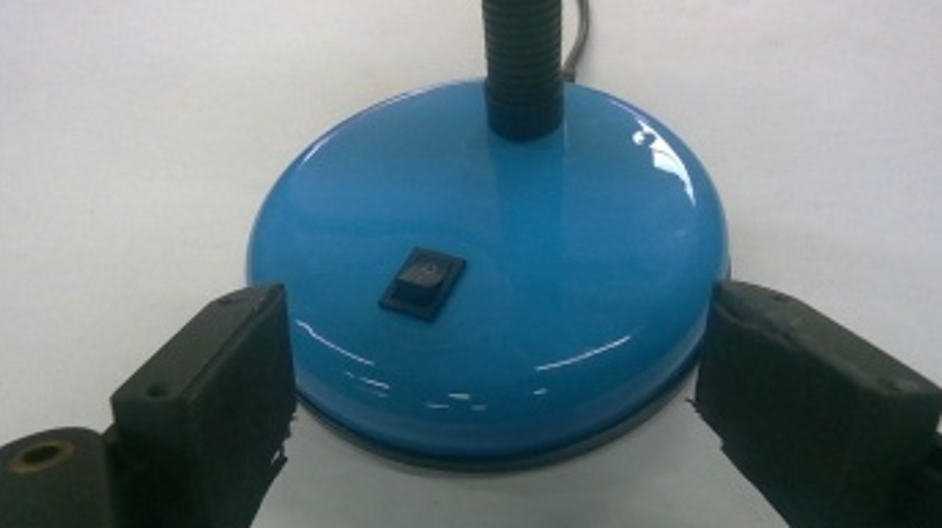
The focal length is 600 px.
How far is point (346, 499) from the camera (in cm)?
14.8
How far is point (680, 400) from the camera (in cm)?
15.5
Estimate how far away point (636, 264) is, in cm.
15.4
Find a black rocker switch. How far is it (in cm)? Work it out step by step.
Pixel: (423, 280)
Opposite edges: (401, 272), (447, 297)
Size in the image = √((447 − 401)² + (297 − 272)²) = 52 px
Actual size ≈ 1.4 cm
Depth = focal length × actual size ÷ size in the image = 600 × 1.4 ÷ 52 = 16.2 cm
